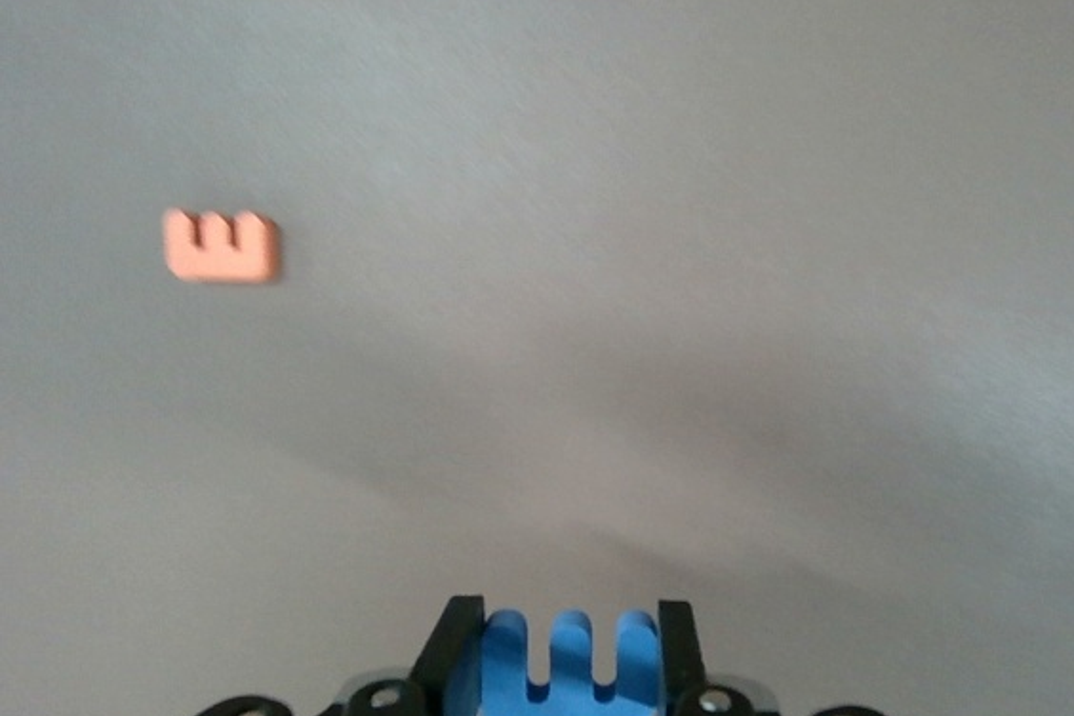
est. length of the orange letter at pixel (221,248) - 3.6 centimetres
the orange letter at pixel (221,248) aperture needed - 2.1 centimetres
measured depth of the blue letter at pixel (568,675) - 15.1 centimetres
